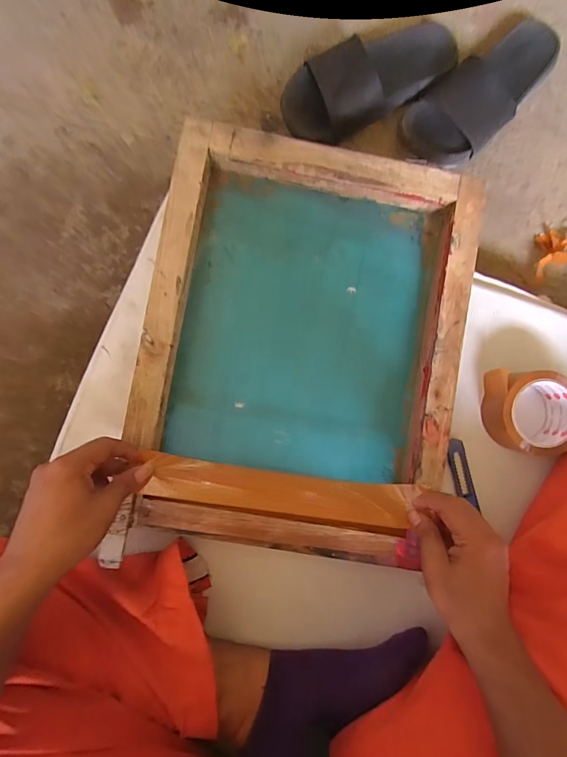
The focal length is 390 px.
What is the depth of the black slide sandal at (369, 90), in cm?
55.1
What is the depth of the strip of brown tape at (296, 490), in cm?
44.3
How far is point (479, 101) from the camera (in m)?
0.53
